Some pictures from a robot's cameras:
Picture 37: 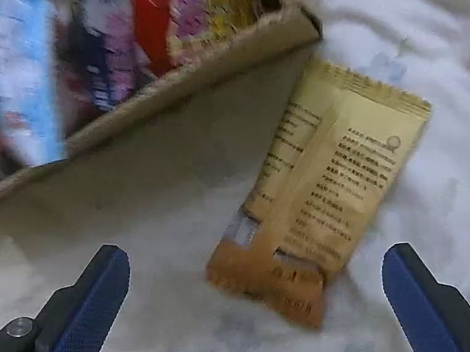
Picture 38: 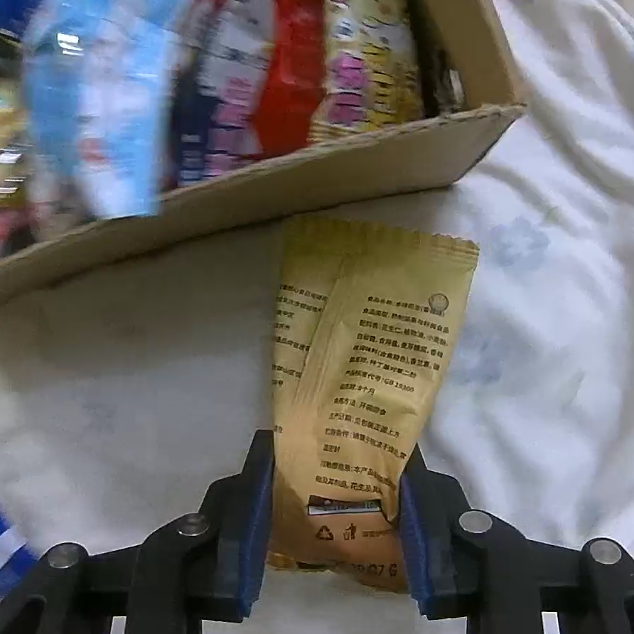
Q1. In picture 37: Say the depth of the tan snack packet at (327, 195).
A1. Approximately 0.142 meters.

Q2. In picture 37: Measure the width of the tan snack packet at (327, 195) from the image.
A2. Probably around 0.050 meters.

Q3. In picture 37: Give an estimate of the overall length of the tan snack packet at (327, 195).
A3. 0.104 meters end to end.

